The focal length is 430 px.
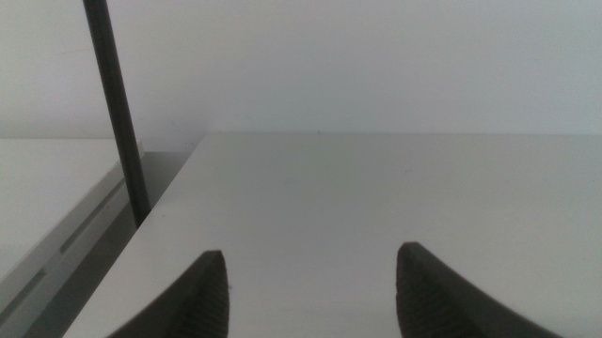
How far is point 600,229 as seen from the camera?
0.406 metres

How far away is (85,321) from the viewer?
1.055 feet

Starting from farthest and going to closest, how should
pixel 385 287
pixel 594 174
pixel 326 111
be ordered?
1. pixel 326 111
2. pixel 594 174
3. pixel 385 287

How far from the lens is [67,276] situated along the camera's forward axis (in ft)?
1.451

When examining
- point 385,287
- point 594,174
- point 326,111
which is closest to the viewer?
point 385,287

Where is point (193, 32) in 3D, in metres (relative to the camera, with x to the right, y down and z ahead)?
(-0.145, -0.186, 0.579)

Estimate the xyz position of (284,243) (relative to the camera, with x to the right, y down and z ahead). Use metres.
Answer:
(-0.015, 0.070, 0.399)

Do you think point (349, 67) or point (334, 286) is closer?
point (334, 286)

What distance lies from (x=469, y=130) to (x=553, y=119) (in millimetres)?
112

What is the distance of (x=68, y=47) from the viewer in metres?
0.607

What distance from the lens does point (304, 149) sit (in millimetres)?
595

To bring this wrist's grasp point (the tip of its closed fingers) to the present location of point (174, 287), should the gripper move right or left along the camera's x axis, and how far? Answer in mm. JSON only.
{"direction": "left", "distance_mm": 32}

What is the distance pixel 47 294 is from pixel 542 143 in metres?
0.625

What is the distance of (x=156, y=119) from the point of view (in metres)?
0.646

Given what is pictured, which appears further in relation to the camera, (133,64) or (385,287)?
(133,64)

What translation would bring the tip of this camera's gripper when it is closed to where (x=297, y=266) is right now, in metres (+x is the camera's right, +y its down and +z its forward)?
(-0.007, 0.053, 0.250)

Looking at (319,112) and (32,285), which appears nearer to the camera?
(32,285)

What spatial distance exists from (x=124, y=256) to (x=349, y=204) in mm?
228

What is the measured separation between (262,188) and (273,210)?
0.170 ft

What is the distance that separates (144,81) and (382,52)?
340 millimetres

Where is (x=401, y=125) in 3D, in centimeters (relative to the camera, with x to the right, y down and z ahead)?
(14.6, -6.4, 62.1)

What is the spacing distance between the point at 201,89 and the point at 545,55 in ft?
1.534

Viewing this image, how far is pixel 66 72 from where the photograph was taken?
0.626 metres

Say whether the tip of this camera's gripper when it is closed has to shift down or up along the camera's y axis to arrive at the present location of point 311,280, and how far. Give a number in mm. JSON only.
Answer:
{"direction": "down", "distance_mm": 61}

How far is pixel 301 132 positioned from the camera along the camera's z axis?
0.640 m

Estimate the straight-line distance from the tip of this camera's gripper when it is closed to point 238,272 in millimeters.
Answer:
258

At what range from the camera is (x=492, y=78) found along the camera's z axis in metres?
0.578
